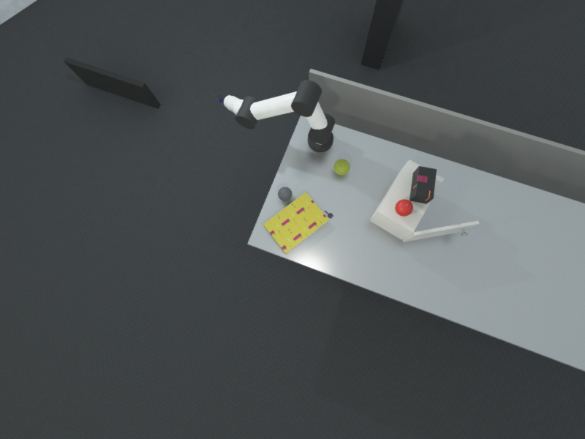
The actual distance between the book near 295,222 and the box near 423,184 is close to 0.56 meters.
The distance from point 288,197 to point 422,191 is 0.57 meters.
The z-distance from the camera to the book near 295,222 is 1.46 meters.
